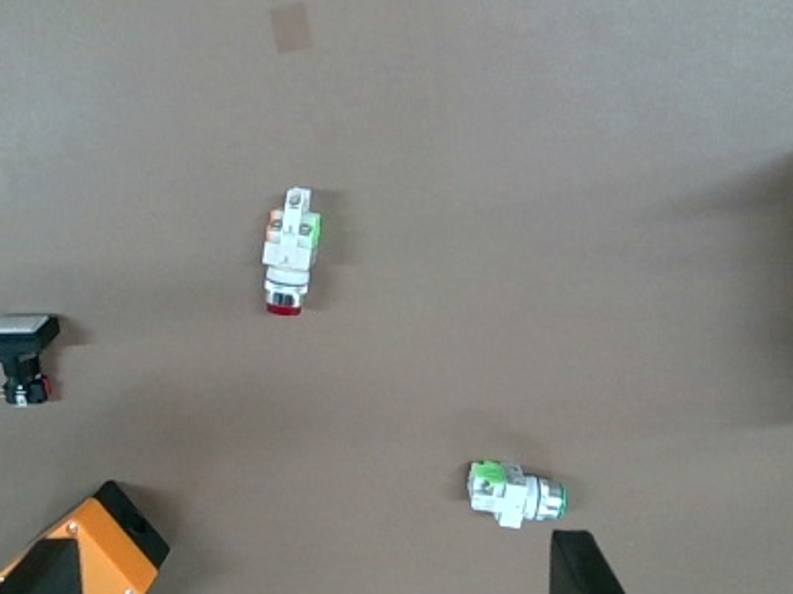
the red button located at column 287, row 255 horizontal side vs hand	Left.
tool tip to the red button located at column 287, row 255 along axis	35 cm.
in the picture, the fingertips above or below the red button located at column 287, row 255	Below.
